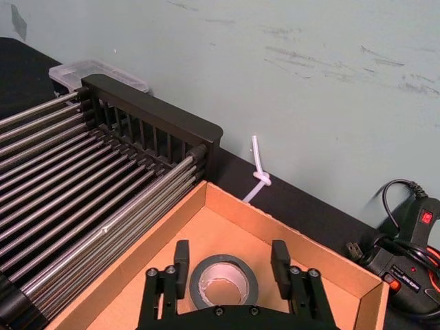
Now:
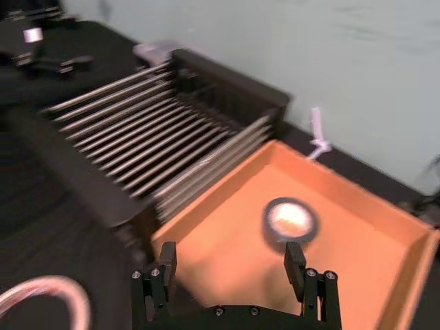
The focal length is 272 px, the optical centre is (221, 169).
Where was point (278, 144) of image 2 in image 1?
[211, 185]
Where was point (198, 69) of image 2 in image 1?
[114, 98]
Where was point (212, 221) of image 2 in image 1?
[130, 293]
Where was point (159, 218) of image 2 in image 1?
[38, 318]
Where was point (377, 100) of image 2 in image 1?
[316, 129]
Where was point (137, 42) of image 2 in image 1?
[56, 63]
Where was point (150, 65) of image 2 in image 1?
[68, 91]
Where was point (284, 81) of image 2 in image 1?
[218, 108]
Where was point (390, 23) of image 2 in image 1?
[320, 48]
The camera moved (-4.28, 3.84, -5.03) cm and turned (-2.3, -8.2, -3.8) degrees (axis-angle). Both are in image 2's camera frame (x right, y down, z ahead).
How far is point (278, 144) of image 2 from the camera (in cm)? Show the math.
In image 1: (211, 185)
Lens distortion: small
Without the rotation = (211, 185) rotated by (2.3, 8.2, 3.8) degrees = (249, 175)
Parallax in y = 175 - 144 = 31 px
Pixels from centre = 175 - 169 = 6 px
Depth = (focal length * move down - pixels from centre * move ahead) / parallax = (272 * 3.84 - 6 * (-5.03)) / 31 = (1044.48 - (-30.18)) / 31 = 1074.66 / 31 = 34.7 cm
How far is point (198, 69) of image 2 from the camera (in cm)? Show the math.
In image 1: (114, 98)
Lens distortion: small
Without the rotation = (114, 98) rotated by (2.3, 8.2, 3.8) degrees = (161, 84)
Parallax in x = 161 - 198 = -37 px
Pixels from centre = 161 - 221 = -60 px
Depth = (focal length * move right - pixels from centre * move ahead) / parallax = (272 * (-4.28) - (-60) * (-5.03)) / (-37) = (-1164.16 - 301.8) / (-37) = -1465.96 / (-37) = 39.6 cm
